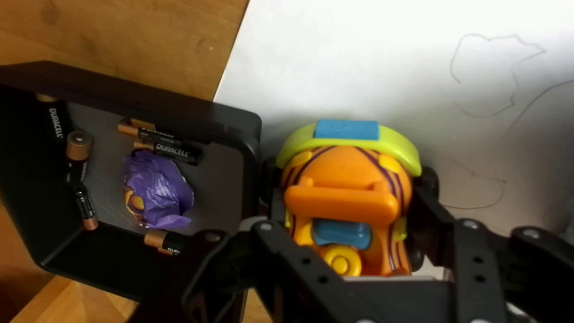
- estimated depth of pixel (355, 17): 0.150 metres
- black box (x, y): (231, 117)
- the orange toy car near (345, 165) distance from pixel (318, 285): 0.072 metres
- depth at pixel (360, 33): 0.153 metres
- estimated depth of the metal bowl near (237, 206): Metal bowl not visible
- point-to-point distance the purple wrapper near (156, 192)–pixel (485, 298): 0.192 metres
